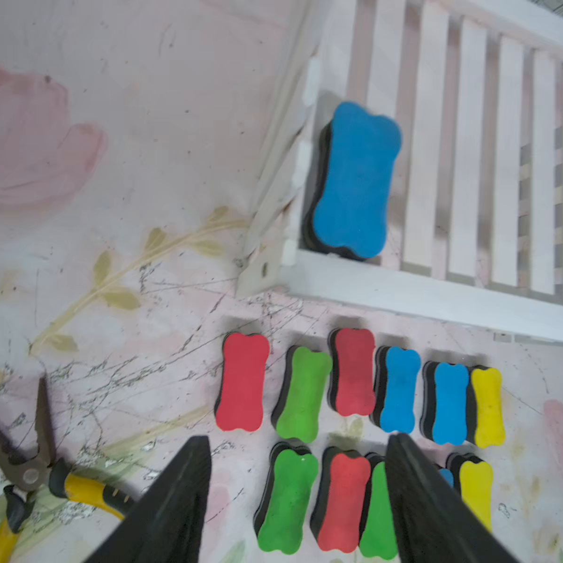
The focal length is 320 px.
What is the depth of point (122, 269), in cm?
25.8
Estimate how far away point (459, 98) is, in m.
0.200
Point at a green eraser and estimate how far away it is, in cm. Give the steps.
Position in the image: (309, 366)
Opposite edges: (281, 390), (322, 399)
Apparent size = sqrt((322 - 281)^2 + (399 - 390)^2) = 42 px
True size: about 3.6 cm
Depth = focal length * true size / apparent size = 320 * 3.6 / 42 = 27.4 cm
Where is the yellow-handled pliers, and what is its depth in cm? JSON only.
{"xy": [37, 472], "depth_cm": 22.2}
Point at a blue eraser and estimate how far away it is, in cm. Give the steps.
Position in the image: (346, 224)
Opposite edges: (342, 254), (368, 113)
Apparent size = sqrt((368 - 342)^2 + (254 - 113)^2) = 143 px
True size: about 6.9 cm
Depth = focal length * true size / apparent size = 320 * 6.9 / 143 = 15.4 cm
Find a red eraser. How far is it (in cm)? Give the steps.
Position in the image: (246, 350)
Opposite edges: (222, 380), (263, 384)
Apparent size = sqrt((263 - 222)^2 + (384 - 380)^2) = 41 px
True size: about 3.3 cm
Depth = focal length * true size / apparent size = 320 * 3.3 / 41 = 25.8 cm
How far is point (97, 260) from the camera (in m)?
0.254
